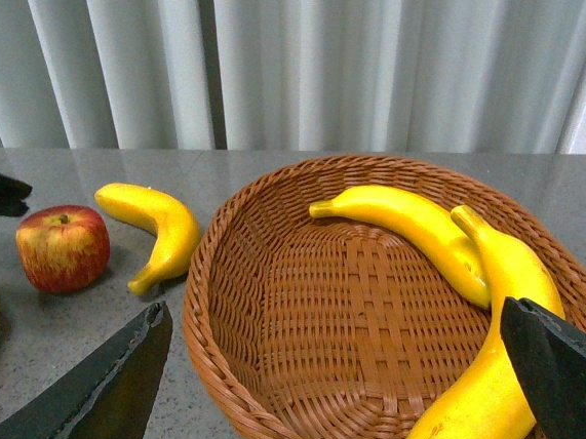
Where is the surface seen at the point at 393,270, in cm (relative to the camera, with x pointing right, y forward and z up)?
(8.6, 35.1, -4.4)

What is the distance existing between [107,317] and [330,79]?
0.451 metres

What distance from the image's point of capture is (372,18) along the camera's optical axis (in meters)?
0.566

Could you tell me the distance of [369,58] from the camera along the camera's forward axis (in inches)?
23.38

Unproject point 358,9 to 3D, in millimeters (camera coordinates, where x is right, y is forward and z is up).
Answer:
(91, 565, 292)

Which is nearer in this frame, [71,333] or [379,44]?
[71,333]

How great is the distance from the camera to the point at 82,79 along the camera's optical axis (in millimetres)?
612

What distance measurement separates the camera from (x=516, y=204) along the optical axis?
1.107 feet

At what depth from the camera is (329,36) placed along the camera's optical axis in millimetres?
569

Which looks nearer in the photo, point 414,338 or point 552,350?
point 552,350

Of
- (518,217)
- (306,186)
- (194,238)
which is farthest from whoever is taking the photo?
(306,186)

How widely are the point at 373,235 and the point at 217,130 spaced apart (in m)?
0.363

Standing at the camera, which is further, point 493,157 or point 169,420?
point 493,157

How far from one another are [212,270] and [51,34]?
1.625 feet

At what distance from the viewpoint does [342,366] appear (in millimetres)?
264

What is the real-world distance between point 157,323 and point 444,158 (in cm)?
59.3

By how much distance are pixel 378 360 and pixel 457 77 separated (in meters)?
0.481

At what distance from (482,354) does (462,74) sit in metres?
0.484

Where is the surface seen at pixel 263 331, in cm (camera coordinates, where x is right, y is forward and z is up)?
(-2.1, 28.9, -7.9)

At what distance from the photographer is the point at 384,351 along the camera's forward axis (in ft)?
0.903

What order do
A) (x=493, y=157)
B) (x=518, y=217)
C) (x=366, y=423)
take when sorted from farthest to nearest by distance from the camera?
1. (x=493, y=157)
2. (x=518, y=217)
3. (x=366, y=423)

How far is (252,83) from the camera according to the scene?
2.014ft

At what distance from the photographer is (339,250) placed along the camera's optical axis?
0.376m
